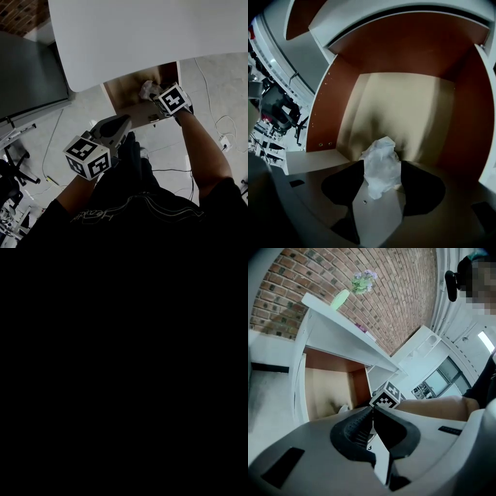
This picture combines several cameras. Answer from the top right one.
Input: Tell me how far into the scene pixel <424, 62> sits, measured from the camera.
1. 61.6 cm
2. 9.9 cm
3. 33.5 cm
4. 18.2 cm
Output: 2
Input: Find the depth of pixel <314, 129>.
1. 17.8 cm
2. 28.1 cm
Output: 1
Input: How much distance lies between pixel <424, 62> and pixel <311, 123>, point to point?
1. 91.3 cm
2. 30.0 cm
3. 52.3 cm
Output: 2
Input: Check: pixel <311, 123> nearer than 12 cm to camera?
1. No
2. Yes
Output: 1
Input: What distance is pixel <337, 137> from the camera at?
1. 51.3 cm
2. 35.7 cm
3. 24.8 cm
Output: 3
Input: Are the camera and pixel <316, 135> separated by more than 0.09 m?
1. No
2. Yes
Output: 2
